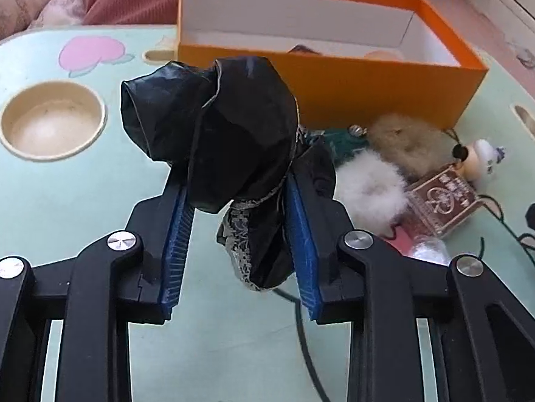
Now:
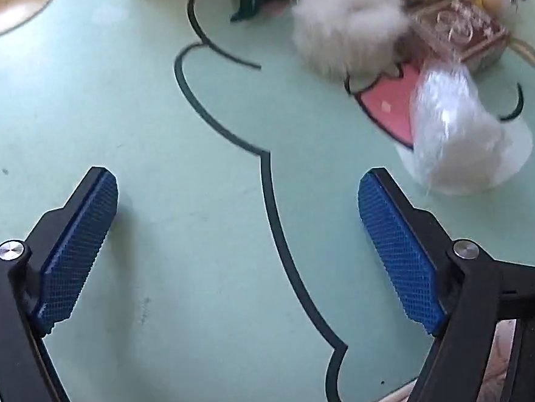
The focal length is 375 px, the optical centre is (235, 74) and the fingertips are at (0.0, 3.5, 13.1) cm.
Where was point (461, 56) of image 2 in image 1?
[442, 227]
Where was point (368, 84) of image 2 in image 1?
[370, 244]
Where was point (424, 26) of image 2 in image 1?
[418, 202]
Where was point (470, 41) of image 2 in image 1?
[450, 212]
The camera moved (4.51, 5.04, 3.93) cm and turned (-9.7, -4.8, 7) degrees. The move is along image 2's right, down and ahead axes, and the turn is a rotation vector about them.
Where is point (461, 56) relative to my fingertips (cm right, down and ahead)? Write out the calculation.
In image 1: (442, 227)
Lens distortion: too large to triangulate
Depth ≈ 14.3 cm
Right of the camera ≈ 9.9 cm
Down from the camera ≈ -0.8 cm
Offset = (right, down, depth) - fingertips = (9.9, -0.8, 14.3) - (0.0, 3.5, 13.1) = (9.9, -4.3, 1.2) cm
Is that point where the fingertips would close? no
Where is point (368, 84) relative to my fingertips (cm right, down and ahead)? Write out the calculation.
In image 1: (370, 244)
Lens distortion: too large to triangulate
Depth ≈ 15.8 cm
Right of the camera ≈ 5.8 cm
Down from the camera ≈ 0.4 cm
Offset = (right, down, depth) - fingertips = (5.8, 0.4, 15.8) - (0.0, 3.5, 13.1) = (5.8, -3.1, 2.7) cm
Is that point where the fingertips would close? no
